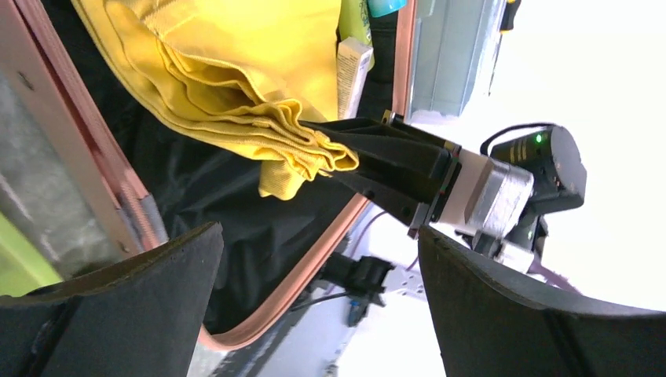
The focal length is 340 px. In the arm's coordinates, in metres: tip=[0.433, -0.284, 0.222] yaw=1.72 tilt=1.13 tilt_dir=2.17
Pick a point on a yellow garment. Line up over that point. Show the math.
Yellow garment: pixel (223, 63)
Going straight down, the gripper lands at: (67, 149)
Gap right in the image ≈ 0.067 m
Gap up in the image ≈ 0.056 m
Image right, in the arm's axes = (cos(yaw), sin(yaw)) = (cos(1.72), sin(1.72)) = (-0.149, 0.989)
Image up, in the arm's axes = (-sin(yaw), cos(yaw)) = (-0.989, -0.149)
Move = gap right * image right + gap up * image up = 0.067 * (-0.149, 0.989) + 0.056 * (-0.989, -0.149) = (-0.065, 0.058) m
New position = tip + move = (0.433, -0.284) + (-0.065, 0.058) = (0.368, -0.226) m
Length of the move = sqrt((-0.065)^2 + 0.058^2) = 0.087 m
Lined up before the move (within 0.02 m)? 0.087 >= 0.02, so no
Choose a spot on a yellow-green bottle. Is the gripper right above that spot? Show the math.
Yellow-green bottle: pixel (354, 16)
Going straight down, the gripper lands at: (67, 149)
Gap right in the image ≈ 0.316 m
Gap up in the image ≈ 0.081 m
Image right, in the arm's axes = (cos(yaw), sin(yaw)) = (cos(1.72), sin(1.72)) = (-0.149, 0.989)
Image up, in the arm's axes = (-sin(yaw), cos(yaw)) = (-0.989, -0.149)
Move = gap right * image right + gap up * image up = 0.316 * (-0.149, 0.989) + 0.081 * (-0.989, -0.149) = (-0.127, 0.300) m
New position = tip + move = (0.433, -0.284) + (-0.127, 0.300) = (0.306, 0.016) m
Length of the move = sqrt((-0.127)^2 + 0.300^2) = 0.326 m
Lined up (within 0.02 m)? 0.326 >= 0.02, so no
